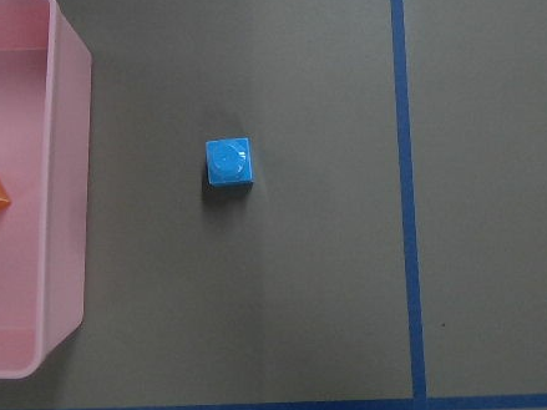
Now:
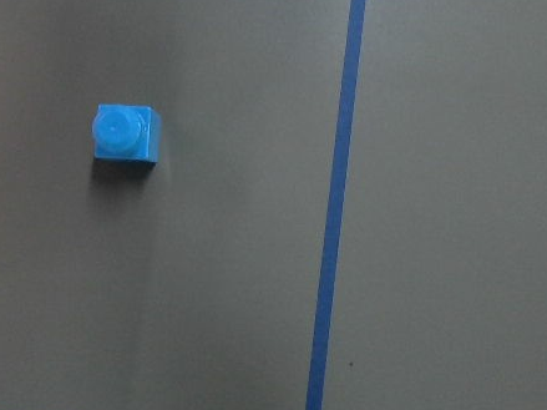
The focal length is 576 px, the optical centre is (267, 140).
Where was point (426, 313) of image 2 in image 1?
[499, 274]
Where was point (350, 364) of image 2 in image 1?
[442, 326]
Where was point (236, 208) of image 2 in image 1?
[325, 210]
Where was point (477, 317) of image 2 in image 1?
[543, 271]
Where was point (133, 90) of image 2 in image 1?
[225, 126]
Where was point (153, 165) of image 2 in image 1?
[252, 184]
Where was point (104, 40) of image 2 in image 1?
[194, 89]
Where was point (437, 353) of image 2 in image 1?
[514, 306]
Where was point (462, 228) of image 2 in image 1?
[517, 199]
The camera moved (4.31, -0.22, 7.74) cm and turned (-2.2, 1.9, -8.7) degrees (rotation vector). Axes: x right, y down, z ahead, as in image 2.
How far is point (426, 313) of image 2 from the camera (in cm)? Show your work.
In image 1: (499, 274)
Lens distortion: small
Corrected for the turn = (499, 274) rotated by (2.2, -1.9, 8.7) degrees = (454, 281)
Disparity in y = 281 - 313 = -32 px
Pixels from centre = 281 - 140 = 141 px
Depth = (focal length * move down - pixels from centre * move ahead) / disparity = (576 * (-0.22) - 141 * 7.74) / (-32) = (-126.72 - 1091.34) / (-32) = -1218.06 / (-32) = 38.1 cm
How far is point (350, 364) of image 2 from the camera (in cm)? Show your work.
In image 1: (442, 326)
Lens distortion: small
Corrected for the turn = (442, 326) rotated by (2.2, -1.9, 8.7) degrees = (392, 323)
Disparity in x = 392 - 350 = 42 px
Pixels from centre = 392 - 267 = 125 px
Depth = (focal length * move right - pixels from centre * move ahead) / disparity = (576 * 4.31 - 125 * 7.74) / 42 = (2482.56 - 967.5) / 42 = 1515.06 / 42 = 36.1 cm
